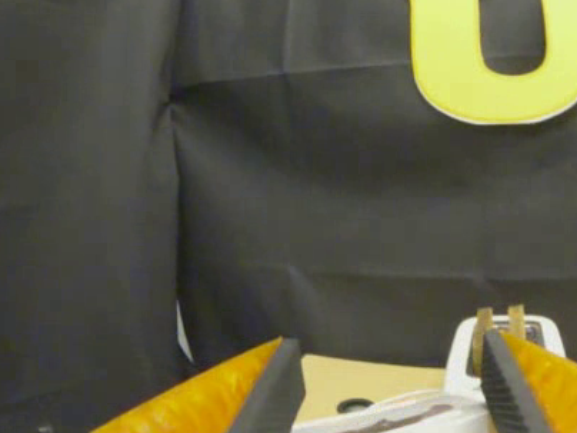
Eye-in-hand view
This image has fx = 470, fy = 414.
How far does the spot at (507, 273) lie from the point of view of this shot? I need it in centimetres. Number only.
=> 71.0
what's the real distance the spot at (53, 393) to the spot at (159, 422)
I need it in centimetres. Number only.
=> 79.4
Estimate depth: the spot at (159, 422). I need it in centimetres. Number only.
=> 10.2
